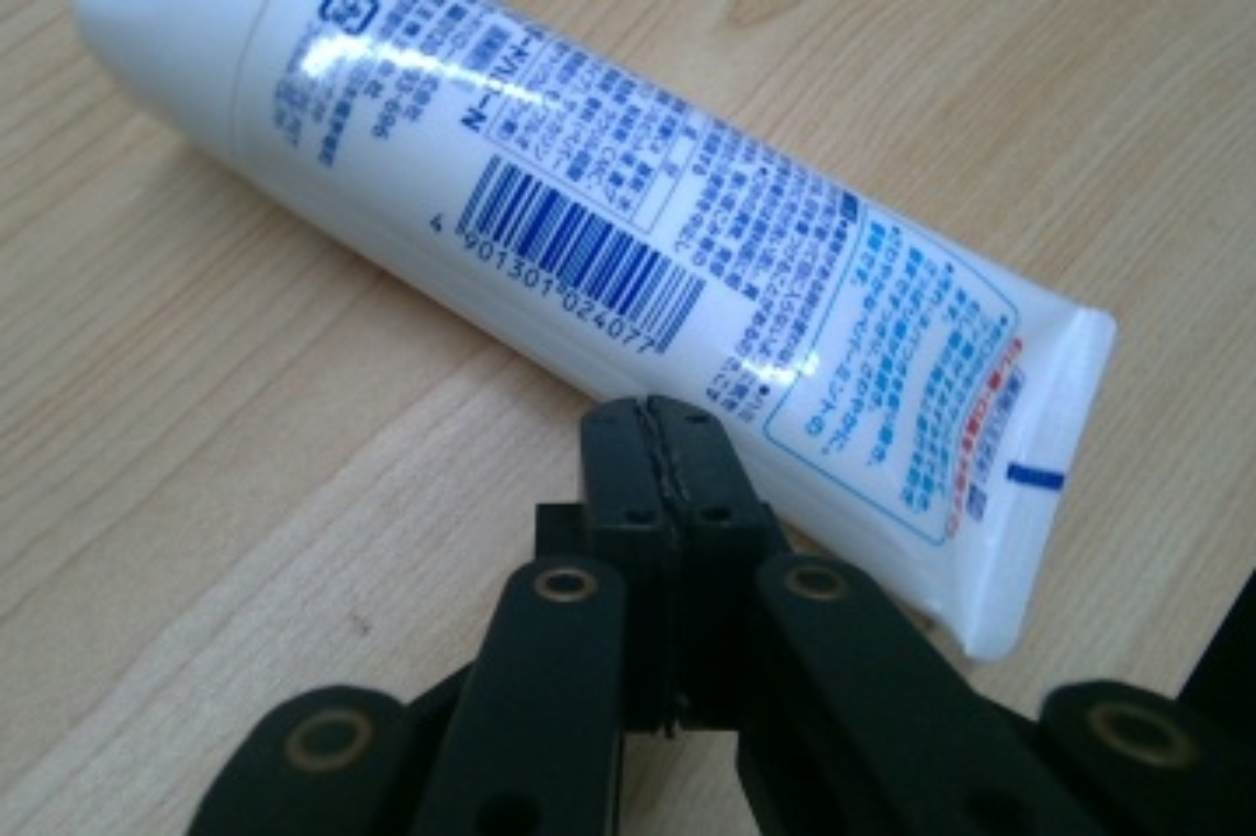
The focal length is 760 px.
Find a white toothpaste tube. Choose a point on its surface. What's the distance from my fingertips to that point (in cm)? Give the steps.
Where the fingertips would meet: at (628, 470), depth ≈ 11.4 cm
White toothpaste tube: at (673, 264), depth ≈ 10.2 cm
Forward = object depth − fingertip depth = 10.2 − 11.4 = -1.2 cm
Right of the fingertips ≈ 0.5 cm
Down from the fingertips ≈ -2.8 cm
Distance = √(forward² + right² + down²) = √((-1.2)² + 0.5² + (-2.8)²) = 3.1 cm
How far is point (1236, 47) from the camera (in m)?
0.154
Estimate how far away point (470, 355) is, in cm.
12.4
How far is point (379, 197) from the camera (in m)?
0.105
